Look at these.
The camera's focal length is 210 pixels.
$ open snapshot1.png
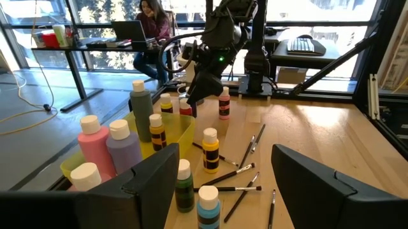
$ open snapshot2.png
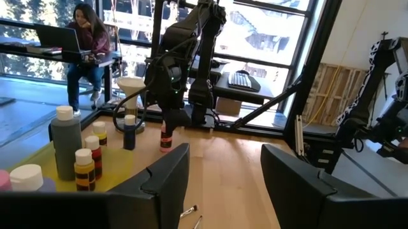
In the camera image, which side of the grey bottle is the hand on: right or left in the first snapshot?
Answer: right
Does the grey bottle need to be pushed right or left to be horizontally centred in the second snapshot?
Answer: right
